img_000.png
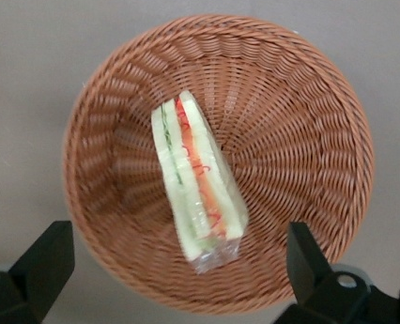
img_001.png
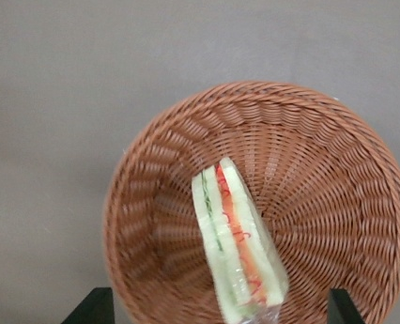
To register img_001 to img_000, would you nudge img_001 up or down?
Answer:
up
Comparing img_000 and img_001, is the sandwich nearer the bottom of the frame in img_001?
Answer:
yes
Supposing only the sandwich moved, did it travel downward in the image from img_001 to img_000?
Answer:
no
